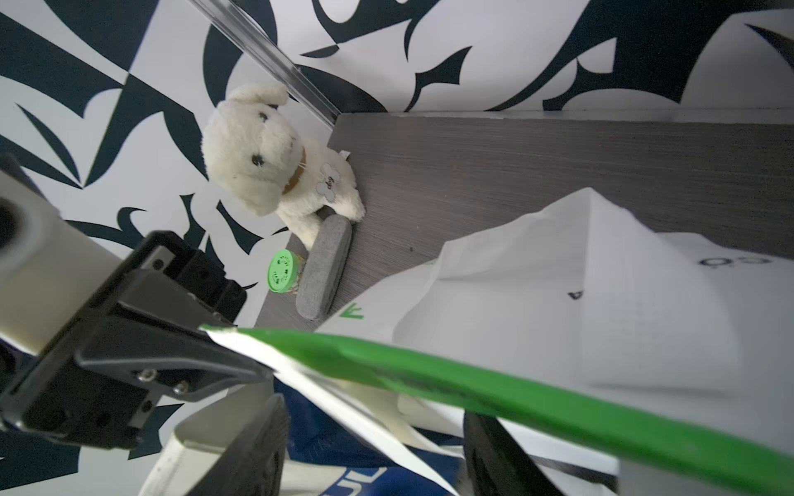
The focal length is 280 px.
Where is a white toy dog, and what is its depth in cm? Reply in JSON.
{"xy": [265, 158], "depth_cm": 32.8}
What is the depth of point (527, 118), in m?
0.335
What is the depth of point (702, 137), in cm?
24.1
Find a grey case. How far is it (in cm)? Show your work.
Location: (322, 265)
Opposite edges: (305, 262), (342, 273)
Span in pixels = √((342 - 305)² + (273 - 262)²) = 39 px
Actual span ≈ 6.1 cm
Distance from the camera = focal length · actual span / span in pixels = 280 · 6.1 / 39 = 43.8 cm
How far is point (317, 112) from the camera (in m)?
0.560
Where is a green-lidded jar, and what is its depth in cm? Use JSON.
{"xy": [282, 270], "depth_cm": 45.4}
